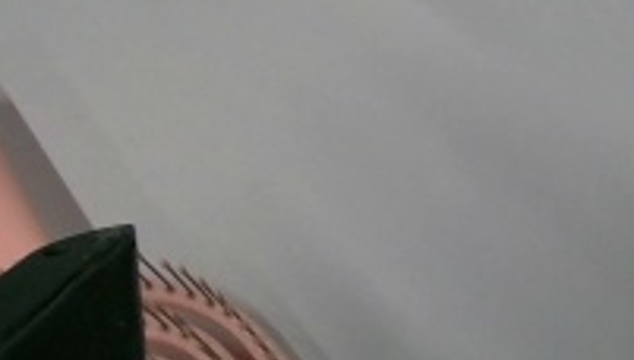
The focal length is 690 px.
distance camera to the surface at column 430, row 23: 21.8 cm
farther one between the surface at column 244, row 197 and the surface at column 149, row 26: the surface at column 149, row 26
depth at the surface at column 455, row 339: 15.9 cm
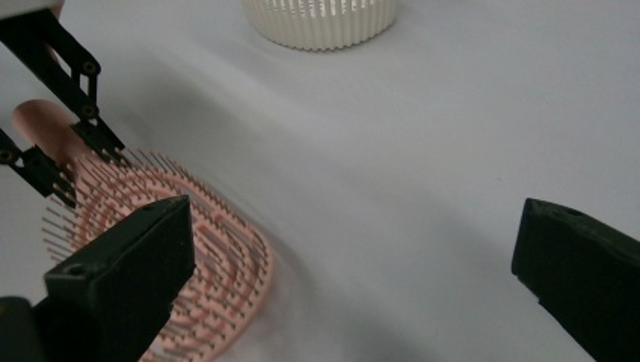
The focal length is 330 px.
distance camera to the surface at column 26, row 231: 20.3 cm
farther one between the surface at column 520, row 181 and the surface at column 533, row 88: the surface at column 533, row 88
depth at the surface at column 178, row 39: 31.6 cm
